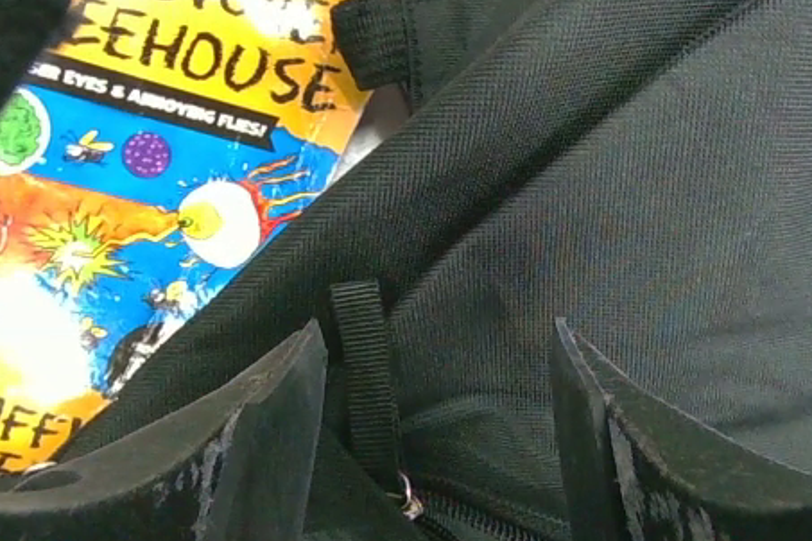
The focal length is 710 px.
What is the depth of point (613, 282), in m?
0.159
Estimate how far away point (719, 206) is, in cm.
15.6
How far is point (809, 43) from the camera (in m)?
0.148
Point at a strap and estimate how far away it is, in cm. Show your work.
Position in the image: (357, 303)
Opposite edges: (355, 283), (384, 489)
Apparent size = √((384 − 355)² + (489 − 283)²) = 208 px
Actual size ≈ 4.7 cm
Depth = focal length × actual size / apparent size = 710 × 4.7 / 208 = 16.0 cm
